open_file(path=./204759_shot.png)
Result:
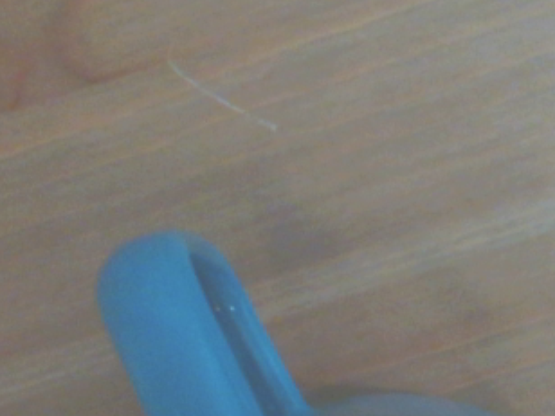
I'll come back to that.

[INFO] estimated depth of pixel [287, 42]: 7 inches
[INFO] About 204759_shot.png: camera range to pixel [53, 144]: 7 inches
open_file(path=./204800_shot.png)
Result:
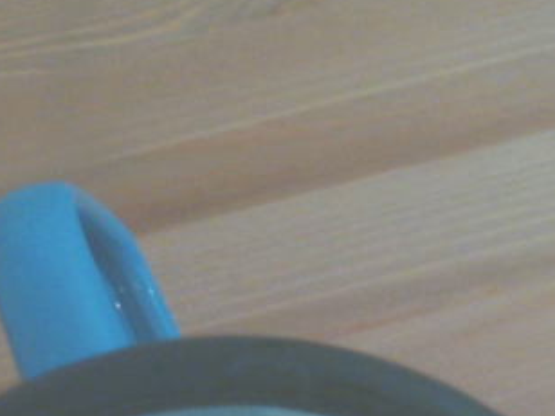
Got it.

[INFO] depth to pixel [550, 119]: 17 inches
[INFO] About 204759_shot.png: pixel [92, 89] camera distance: 7 inches
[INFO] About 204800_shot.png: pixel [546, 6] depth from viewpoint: 18 inches
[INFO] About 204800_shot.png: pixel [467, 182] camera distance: 17 inches
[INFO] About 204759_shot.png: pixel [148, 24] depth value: 7 inches
